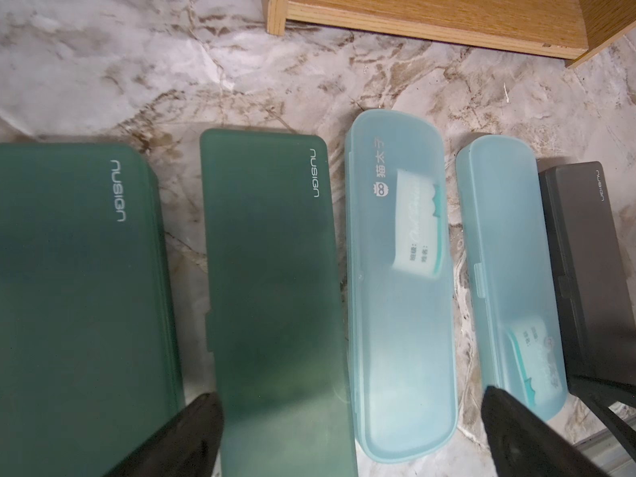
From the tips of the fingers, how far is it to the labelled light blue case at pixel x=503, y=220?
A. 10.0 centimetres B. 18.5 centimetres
B.
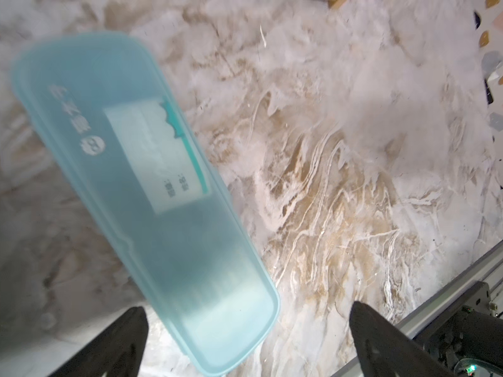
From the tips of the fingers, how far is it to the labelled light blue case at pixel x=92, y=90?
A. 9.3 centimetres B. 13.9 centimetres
B.
